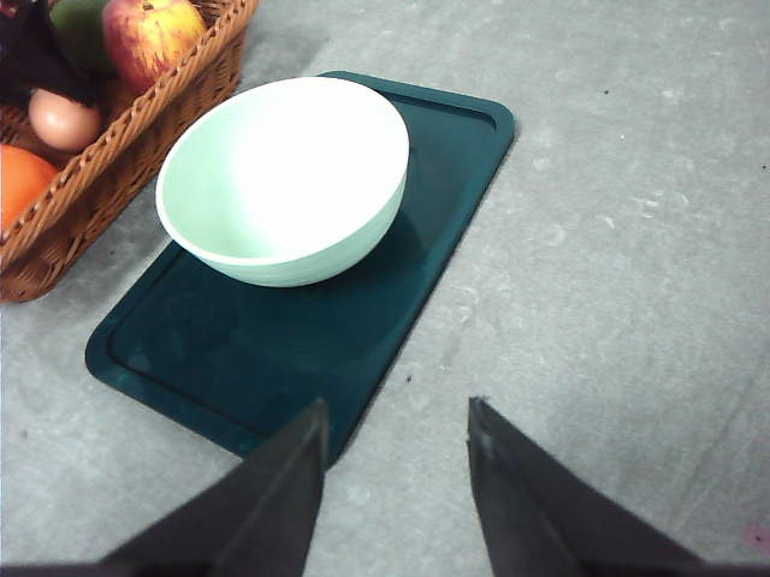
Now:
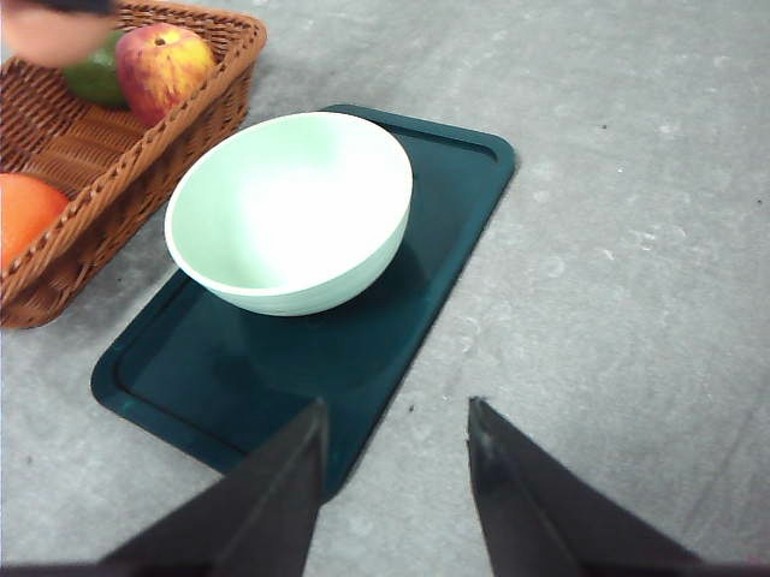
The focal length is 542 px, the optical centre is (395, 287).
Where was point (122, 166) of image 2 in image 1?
[111, 135]
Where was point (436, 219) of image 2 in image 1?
[433, 188]
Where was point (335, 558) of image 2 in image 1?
[333, 527]
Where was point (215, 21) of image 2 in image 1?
out of view
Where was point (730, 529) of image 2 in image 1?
[730, 496]
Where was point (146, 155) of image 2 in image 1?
[136, 124]
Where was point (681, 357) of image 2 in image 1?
[682, 325]
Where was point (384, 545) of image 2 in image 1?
[382, 513]
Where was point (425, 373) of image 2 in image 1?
[423, 343]
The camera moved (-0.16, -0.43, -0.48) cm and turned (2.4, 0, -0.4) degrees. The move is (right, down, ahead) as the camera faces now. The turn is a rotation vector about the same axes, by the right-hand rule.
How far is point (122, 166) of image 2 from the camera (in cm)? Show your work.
Same point in image 1: (111, 135)
Lens distortion: small
With the camera's turn undone = (111, 135) rotated by (-2.4, 0, 0.4) degrees = (115, 157)
Shift in y = 157 - 166 = -9 px, too small to triangulate
Depth ~ 32.9 cm
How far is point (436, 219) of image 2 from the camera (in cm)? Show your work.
Same point in image 1: (433, 188)
Lens distortion: small
With the camera's turn undone = (433, 188) rotated by (-2.4, 0, 0.4) degrees = (433, 212)
Shift in y = 212 - 219 = -7 px, too small to triangulate
Depth ~ 34.5 cm
